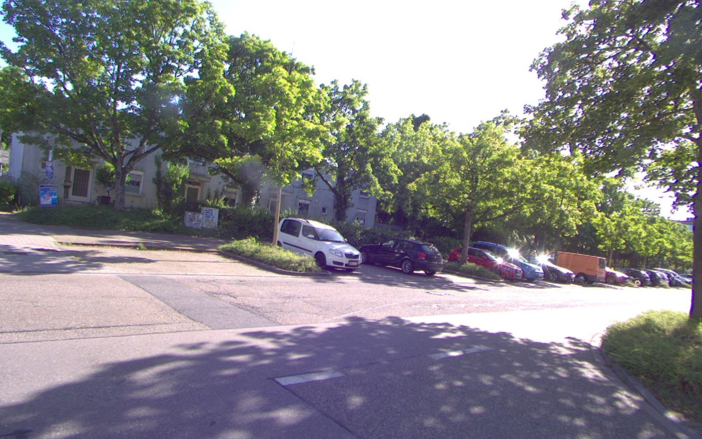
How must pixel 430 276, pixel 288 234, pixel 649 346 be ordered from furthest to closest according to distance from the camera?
pixel 430 276
pixel 288 234
pixel 649 346

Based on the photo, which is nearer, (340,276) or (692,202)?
(692,202)

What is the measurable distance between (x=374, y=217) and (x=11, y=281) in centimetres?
3669

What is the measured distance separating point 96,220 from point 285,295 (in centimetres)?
1248

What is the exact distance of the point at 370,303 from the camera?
9.29m

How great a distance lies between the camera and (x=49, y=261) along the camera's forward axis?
964cm

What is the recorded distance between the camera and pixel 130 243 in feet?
47.2

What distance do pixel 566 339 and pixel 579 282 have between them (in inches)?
916

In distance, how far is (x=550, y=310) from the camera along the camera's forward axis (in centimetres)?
1240

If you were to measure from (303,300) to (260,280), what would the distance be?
2.92 metres

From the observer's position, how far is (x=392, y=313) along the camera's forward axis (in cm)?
844

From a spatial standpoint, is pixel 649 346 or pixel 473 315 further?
pixel 473 315

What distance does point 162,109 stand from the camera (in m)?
20.2

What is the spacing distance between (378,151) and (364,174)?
188 centimetres

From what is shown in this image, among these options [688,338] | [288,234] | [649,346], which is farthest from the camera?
[288,234]

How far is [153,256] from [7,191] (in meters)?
16.2

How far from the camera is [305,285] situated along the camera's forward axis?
37.1ft

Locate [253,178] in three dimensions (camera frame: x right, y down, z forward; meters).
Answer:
(-5.37, -2.16, 23.87)

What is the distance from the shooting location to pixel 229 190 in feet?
94.8

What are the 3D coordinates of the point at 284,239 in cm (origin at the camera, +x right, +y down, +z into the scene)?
(-255, 76, 1661)

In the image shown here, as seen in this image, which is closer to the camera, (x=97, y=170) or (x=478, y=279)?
(x=478, y=279)

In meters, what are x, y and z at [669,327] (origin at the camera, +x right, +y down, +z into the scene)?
(5.86, 1.93, 7.79)

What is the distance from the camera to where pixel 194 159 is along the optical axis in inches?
1002
